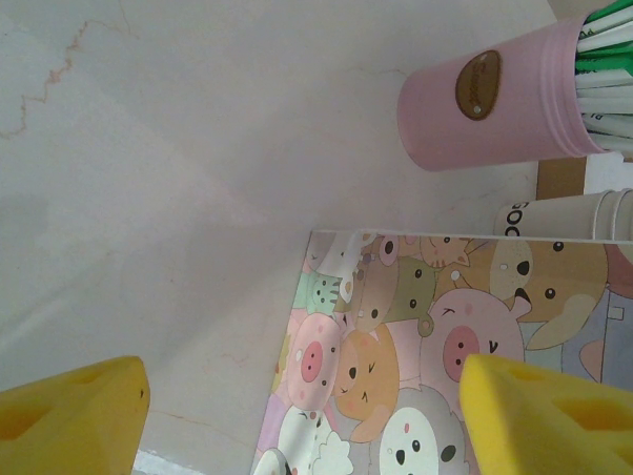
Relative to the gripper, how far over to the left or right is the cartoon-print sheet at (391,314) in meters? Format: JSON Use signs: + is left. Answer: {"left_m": -0.054}
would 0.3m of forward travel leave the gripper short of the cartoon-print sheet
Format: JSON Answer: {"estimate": false}
